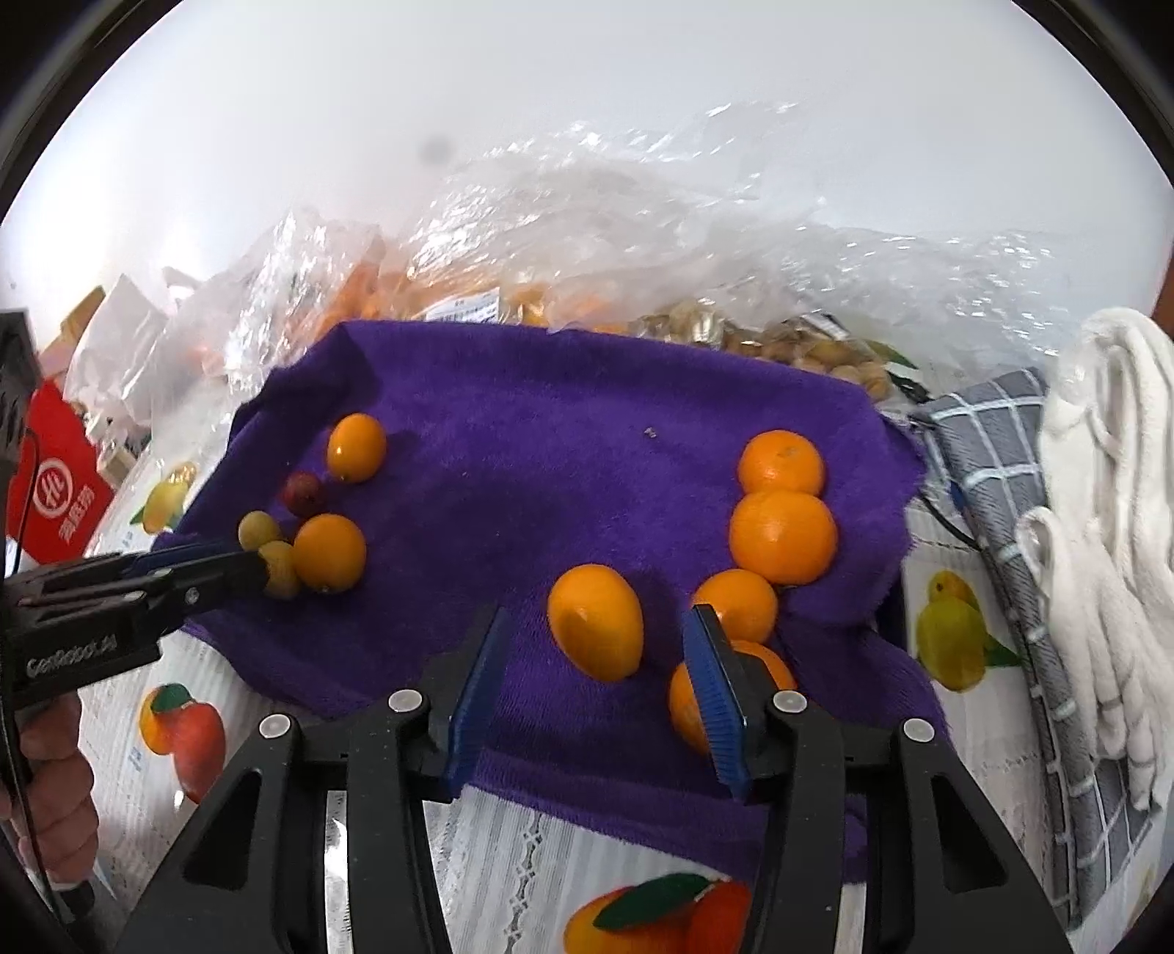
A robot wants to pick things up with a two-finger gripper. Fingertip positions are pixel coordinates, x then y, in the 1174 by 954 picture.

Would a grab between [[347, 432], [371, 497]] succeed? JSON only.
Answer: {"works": true}

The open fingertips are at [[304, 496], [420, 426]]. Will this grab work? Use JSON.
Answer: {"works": false, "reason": "blocked"}

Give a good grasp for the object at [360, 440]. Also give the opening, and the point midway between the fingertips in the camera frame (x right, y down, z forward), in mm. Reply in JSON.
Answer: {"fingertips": [[321, 457], [411, 449]], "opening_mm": 57, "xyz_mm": [-122, -24, 215]}

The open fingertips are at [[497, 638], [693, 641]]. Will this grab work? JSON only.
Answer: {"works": false, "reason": "blocked"}

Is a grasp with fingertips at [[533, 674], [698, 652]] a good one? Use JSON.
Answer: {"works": false, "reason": "blocked"}

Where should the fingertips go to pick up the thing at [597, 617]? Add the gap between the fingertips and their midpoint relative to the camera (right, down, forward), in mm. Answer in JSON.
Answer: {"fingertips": [[522, 634], [668, 632]], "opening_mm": 54, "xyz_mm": [0, 49, 161]}

